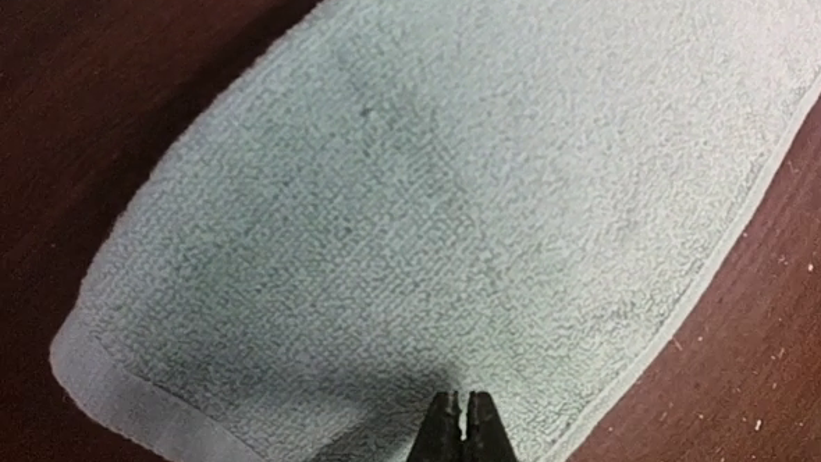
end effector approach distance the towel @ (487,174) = 31 millimeters
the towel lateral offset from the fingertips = right 5 millimeters
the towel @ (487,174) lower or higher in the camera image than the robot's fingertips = higher
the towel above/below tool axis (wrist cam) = up 43 millimeters
